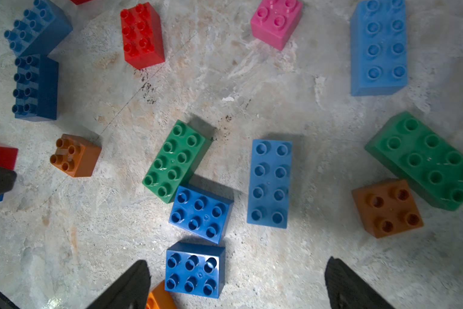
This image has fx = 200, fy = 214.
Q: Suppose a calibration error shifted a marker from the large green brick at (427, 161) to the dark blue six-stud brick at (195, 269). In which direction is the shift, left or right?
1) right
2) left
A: 2
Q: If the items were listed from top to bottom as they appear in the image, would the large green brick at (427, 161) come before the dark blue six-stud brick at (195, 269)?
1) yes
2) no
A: 1
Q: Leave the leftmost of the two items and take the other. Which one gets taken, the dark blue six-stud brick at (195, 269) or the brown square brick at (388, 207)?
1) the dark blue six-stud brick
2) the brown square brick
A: 2
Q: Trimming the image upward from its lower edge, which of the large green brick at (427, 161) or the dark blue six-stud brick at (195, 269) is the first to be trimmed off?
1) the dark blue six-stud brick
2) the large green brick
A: 1
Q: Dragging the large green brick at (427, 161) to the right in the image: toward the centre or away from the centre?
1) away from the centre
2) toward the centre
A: 1
